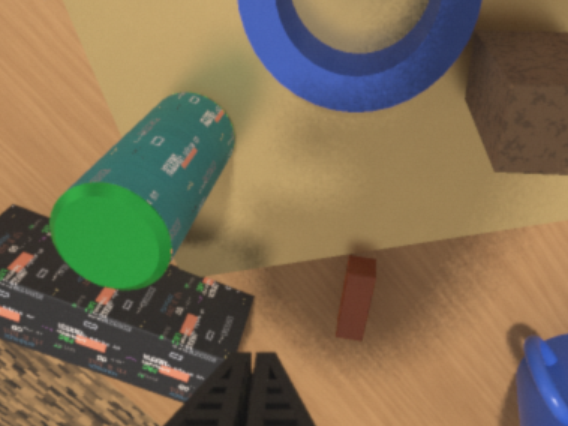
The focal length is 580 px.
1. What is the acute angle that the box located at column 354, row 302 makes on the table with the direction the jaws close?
84°
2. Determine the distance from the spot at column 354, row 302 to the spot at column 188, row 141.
15.9 cm
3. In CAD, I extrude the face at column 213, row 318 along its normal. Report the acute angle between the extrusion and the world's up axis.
90°
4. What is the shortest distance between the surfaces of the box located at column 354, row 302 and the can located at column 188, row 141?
10.3 cm
